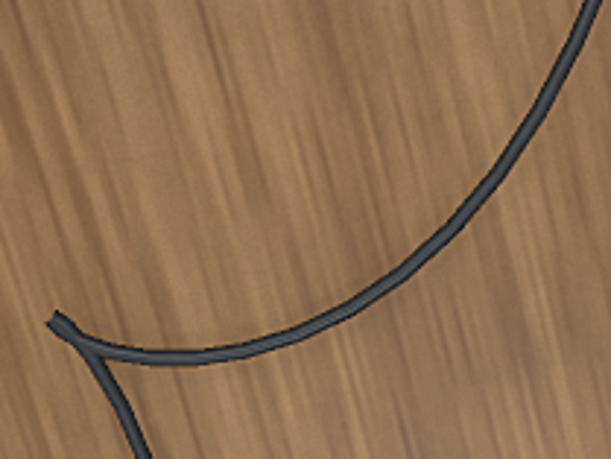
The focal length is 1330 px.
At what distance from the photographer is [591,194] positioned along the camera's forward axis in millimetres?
384

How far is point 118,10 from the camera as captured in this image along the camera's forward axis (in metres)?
0.39

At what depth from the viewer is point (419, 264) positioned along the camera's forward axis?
1.268 feet

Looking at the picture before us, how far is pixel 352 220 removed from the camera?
1.281 feet

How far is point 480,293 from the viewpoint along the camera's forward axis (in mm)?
391

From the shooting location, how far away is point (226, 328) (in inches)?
15.71
